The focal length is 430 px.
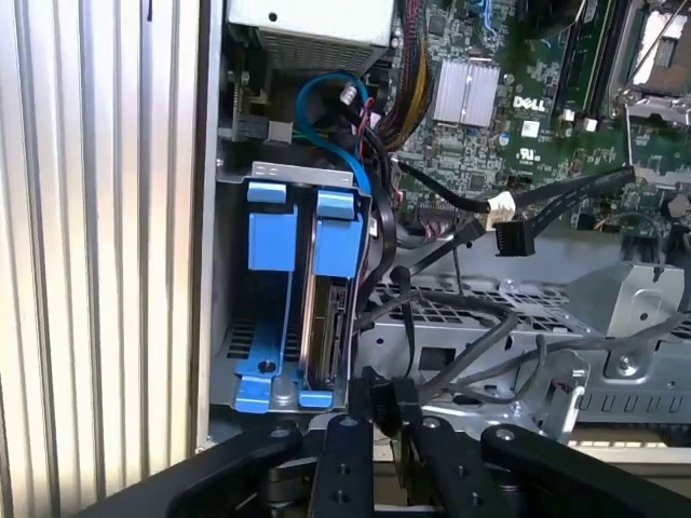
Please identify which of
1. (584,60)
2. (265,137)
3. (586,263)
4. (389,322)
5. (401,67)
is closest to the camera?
(265,137)

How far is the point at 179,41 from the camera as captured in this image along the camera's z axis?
0.30 m

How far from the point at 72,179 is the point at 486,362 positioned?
0.33 metres

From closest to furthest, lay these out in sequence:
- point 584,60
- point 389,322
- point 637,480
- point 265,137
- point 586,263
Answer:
point 637,480 → point 265,137 → point 389,322 → point 584,60 → point 586,263

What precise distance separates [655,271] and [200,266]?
0.29m

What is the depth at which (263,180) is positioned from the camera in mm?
186

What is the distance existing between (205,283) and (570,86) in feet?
0.96

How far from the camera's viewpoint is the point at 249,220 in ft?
0.61

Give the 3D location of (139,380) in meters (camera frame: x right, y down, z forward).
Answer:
(-0.180, 0.102, 0.370)

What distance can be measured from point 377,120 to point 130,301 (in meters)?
0.25

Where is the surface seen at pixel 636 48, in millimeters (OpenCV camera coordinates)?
(219, -163, 319)

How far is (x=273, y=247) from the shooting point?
19.3 centimetres

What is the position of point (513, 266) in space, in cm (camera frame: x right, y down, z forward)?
(14.6, 0.2, 37.3)

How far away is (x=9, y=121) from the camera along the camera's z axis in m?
0.30

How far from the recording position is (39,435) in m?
0.37

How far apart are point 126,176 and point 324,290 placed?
0.698ft

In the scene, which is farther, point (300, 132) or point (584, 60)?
point (584, 60)

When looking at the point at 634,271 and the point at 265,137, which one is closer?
the point at 265,137

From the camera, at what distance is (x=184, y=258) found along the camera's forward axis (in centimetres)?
34.7

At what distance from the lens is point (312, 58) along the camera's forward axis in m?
0.20

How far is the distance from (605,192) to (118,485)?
500 millimetres

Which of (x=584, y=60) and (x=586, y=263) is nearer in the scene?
(x=584, y=60)

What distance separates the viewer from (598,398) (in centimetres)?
30.7
